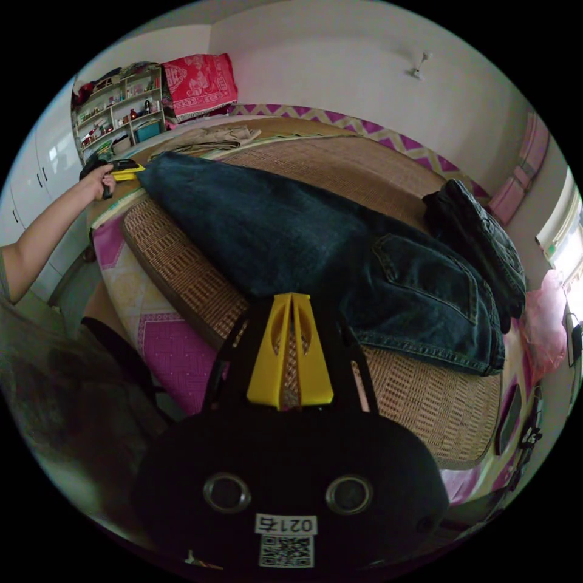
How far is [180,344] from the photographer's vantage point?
18.6 cm

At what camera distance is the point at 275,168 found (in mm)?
404

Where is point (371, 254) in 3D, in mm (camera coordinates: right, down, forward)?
(124, -66, 250)

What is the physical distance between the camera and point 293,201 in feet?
1.002

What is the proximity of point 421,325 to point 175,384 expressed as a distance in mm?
312

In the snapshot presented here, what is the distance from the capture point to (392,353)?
0.649 feet

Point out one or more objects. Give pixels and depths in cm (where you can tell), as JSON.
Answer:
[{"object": "white wall", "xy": [340, 68]}, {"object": "bed", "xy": [182, 266], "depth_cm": 23.6}]

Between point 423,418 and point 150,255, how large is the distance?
491 millimetres

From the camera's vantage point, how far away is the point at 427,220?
37.4 centimetres

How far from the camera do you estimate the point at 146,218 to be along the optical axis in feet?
0.927

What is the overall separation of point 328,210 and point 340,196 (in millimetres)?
75

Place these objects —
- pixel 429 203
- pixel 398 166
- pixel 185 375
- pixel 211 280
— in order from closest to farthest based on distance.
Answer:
pixel 185 375, pixel 211 280, pixel 429 203, pixel 398 166

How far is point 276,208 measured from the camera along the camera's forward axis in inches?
11.30

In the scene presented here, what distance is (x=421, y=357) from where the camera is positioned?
17.5cm

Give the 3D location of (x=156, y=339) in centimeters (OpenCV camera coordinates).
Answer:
(-18.2, 5.6, 18.4)

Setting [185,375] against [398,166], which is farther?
[398,166]

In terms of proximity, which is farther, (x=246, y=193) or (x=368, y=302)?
(x=246, y=193)

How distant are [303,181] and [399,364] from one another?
1.428 feet
